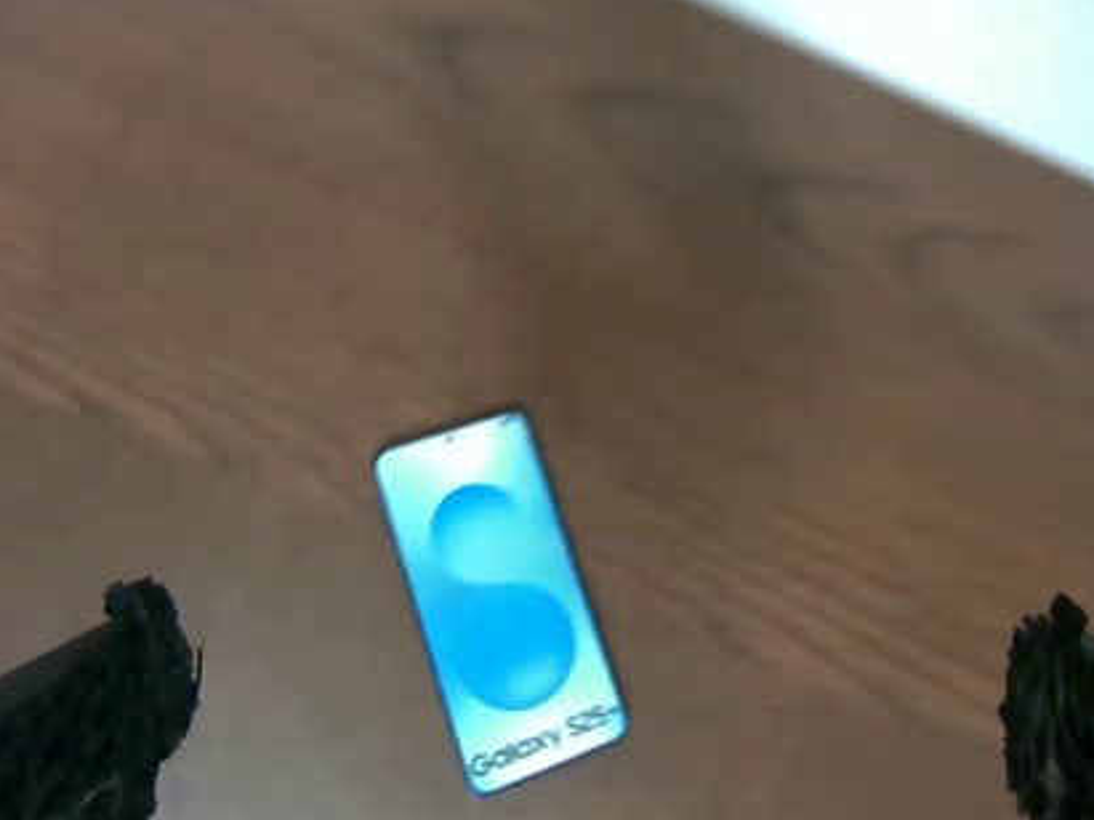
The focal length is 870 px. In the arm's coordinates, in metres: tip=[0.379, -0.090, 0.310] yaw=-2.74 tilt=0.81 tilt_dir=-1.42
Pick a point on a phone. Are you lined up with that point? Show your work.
Phone: at (517, 648)
Going straight down, the gripper lands at: (412, 654)
Error right in the image ≈ 0.046 m
Error up in the image ≈ 0.003 m
Image right, in the arm's axes = (cos(yaw), sin(yaw)) = (cos(-2.74), sin(-2.74)) = (-0.920, -0.391)
Image up, in the arm's axes = (-sin(yaw), cos(yaw)) = (0.391, -0.920)
Move = error right * image right + error up * image up = 0.046 * (-0.920, -0.391) + 0.003 * (0.391, -0.920) = (-0.041, -0.021) m
Target = tip + move = (0.379, -0.090) + (-0.041, -0.021) = (0.338, -0.111) m
Length of the move = sqrt((-0.041)^2 + (-0.021)^2) = 0.046 m
Lined up (within 0.02 m)? 0.046 >= 0.02, so no
